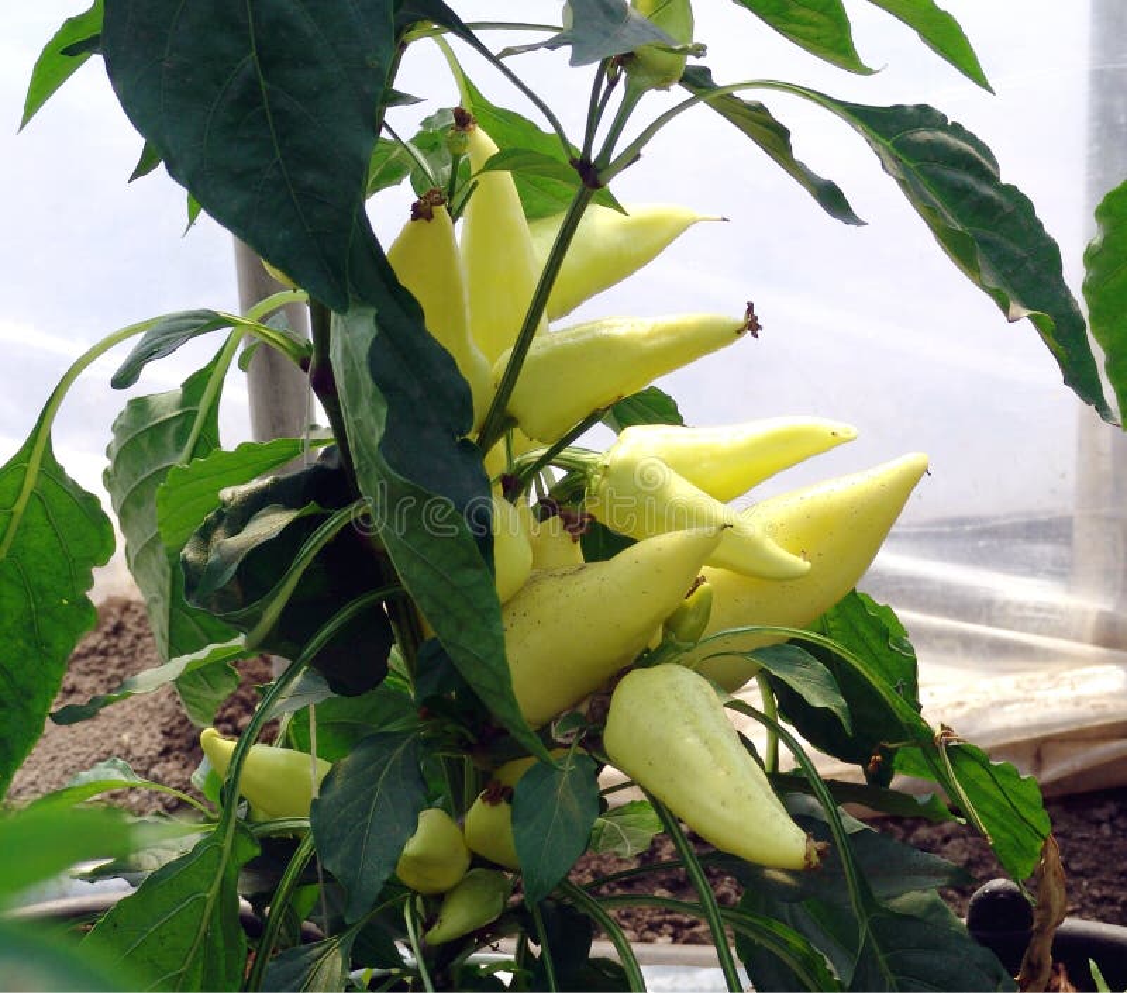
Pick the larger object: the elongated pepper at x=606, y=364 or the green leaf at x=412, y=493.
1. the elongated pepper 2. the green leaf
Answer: 2
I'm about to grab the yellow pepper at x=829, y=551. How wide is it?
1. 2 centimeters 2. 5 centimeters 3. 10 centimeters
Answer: 2
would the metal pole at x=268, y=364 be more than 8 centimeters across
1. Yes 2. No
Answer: 2
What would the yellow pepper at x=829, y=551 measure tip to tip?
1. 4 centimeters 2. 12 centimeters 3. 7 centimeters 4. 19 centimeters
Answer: 2
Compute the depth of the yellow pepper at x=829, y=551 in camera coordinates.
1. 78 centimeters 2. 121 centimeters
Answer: 1
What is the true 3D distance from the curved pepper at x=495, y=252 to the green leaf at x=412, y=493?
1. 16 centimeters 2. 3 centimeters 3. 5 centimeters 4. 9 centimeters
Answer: 1
